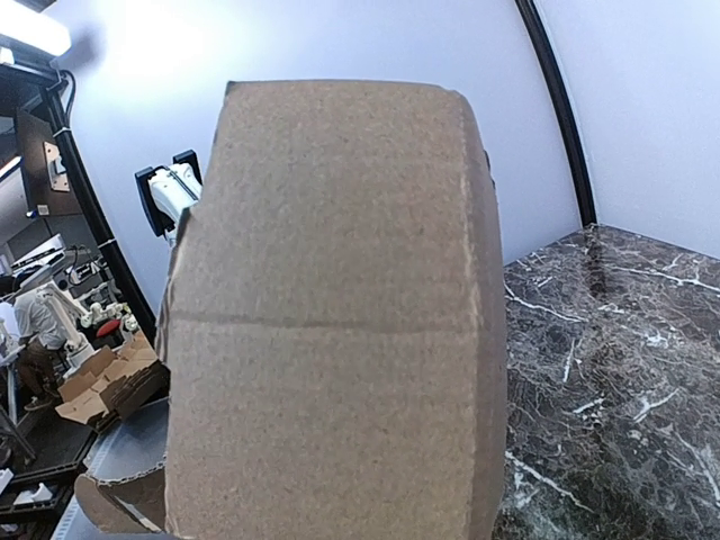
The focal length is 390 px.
Input: Guess how far the surface at column 233, row 136 is from the lens. (Unit: mm) Tell me briefly.
Output: 67 millimeters, roughly.
Input: What's the depth of the surface at column 626, row 16 in this frame (mm)? Tell me briefly.
Output: About 443 millimeters.
Input: Compute the depth difference, the surface at column 54, row 495 minus the surface at column 609, row 359. (Unit: mm) Tell me briefly.
Output: Roughly 97 millimeters.
Input: Distance from camera: which is greater, the surface at column 541, row 313 or the surface at column 641, row 376? Tell me briefly.
Output: The surface at column 541, row 313 is more distant.
Input: Where along the depth axis is the surface at column 82, row 48, counting from the camera (mm)? Tell me briefly.
Output: I'd estimate 558 millimeters.
Input: I'd like to know the distance between the surface at column 54, row 495 and the surface at column 609, row 359. (Unit: mm) Tell me briefly.
Output: 951 millimeters
